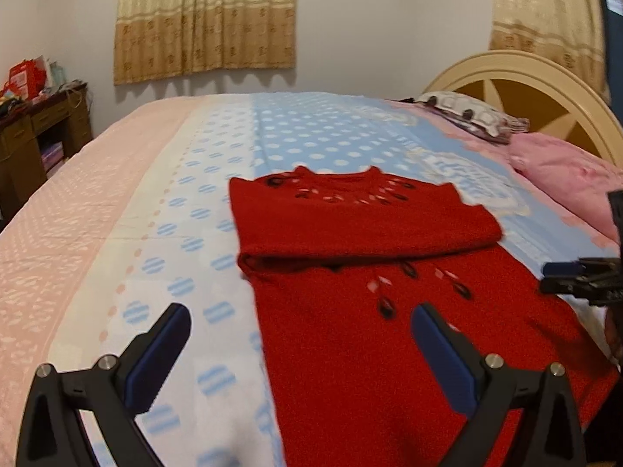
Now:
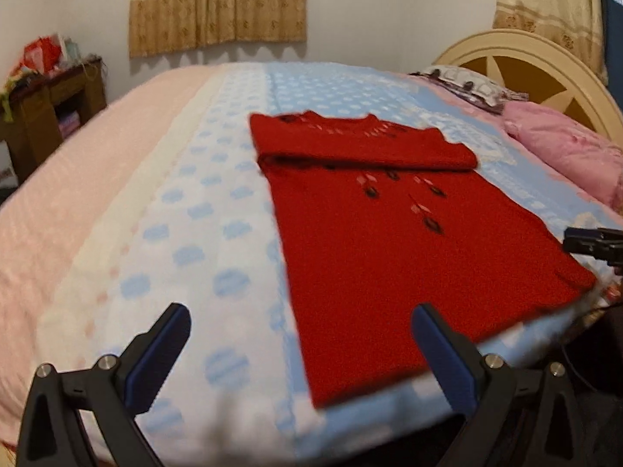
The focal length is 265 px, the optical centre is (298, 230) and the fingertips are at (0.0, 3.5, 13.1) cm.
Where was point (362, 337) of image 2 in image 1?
out of view
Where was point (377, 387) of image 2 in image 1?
out of view
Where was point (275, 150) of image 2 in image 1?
[262, 248]
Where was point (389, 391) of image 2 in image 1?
out of view
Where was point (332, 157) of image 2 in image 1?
[335, 254]
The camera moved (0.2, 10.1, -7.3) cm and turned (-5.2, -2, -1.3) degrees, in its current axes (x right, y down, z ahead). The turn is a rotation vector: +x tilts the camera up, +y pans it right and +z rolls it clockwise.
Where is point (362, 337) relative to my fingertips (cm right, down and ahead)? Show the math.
Same point in image 1: out of view, so can't triangulate
Depth ≈ 17.1 cm
Right of the camera ≈ 4.5 cm
Down from the camera ≈ 7.5 cm
From the fingertips = (right, down, depth) - fingertips = (4.5, 7.5, 17.1) - (0.0, 3.5, 13.1) = (4.5, 4.0, 4.0) cm
Between the fingers? no
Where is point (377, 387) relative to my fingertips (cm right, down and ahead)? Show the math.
Same point in image 1: out of view, so can't triangulate
Depth ≈ 14.3 cm
Right of the camera ≈ 5.1 cm
Down from the camera ≈ 10.1 cm
From the fingertips = (right, down, depth) - fingertips = (5.1, 10.1, 14.3) - (0.0, 3.5, 13.1) = (5.1, 6.6, 1.2) cm
Between the fingers? no
